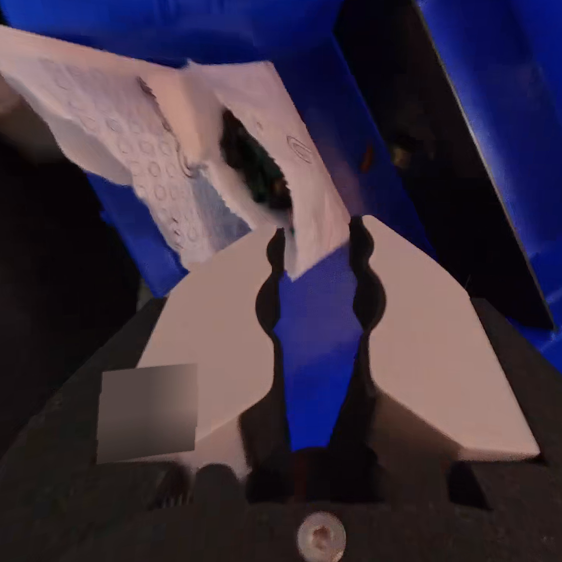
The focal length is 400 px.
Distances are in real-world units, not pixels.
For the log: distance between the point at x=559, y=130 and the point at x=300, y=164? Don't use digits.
Two hundred five millimetres
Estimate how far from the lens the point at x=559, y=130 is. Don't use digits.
Two hundred fifty-six millimetres
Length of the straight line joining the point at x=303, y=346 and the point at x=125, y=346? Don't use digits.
One hundred fifty-nine millimetres
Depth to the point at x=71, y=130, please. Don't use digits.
One hundred forty-eight millimetres
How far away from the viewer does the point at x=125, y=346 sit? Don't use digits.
Eighty-five millimetres
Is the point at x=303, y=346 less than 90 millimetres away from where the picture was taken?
No
